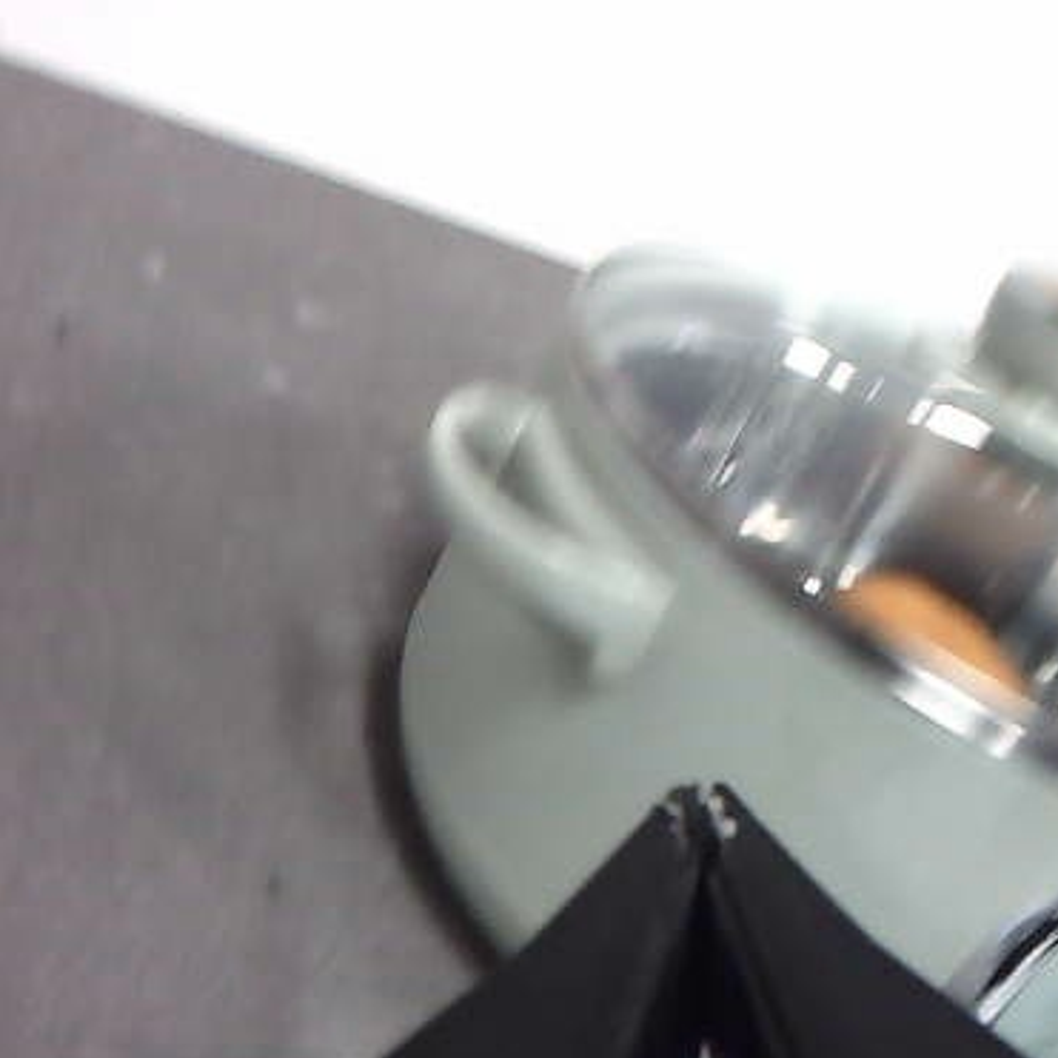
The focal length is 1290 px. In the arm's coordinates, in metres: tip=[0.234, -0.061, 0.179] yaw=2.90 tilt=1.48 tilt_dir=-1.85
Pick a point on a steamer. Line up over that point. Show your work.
Steamer: at (708, 740)
Where the gripper would land: below the image
Gap right in the image ~ 0.029 m
Gap up in the image ~ 0.110 m
Image right, in the arm's axes = (cos(yaw), sin(yaw)) = (cos(2.90), sin(2.90)) = (-0.971, 0.239)
Image up, in the arm's axes = (-sin(yaw), cos(yaw)) = (-0.239, -0.971)
Move = gap right * image right + gap up * image up = 0.029 * (-0.971, 0.239) + 0.110 * (-0.239, -0.971) = (-0.054, -0.100) m
Goal = tip + move = (0.234, -0.061) + (-0.054, -0.100) = (0.180, -0.161) m
Length of the move = sqrt((-0.054)**2 + (-0.100)**2) = 0.114 m
Already lined up (within 0.02 m)? 0.114 >= 0.02, so no
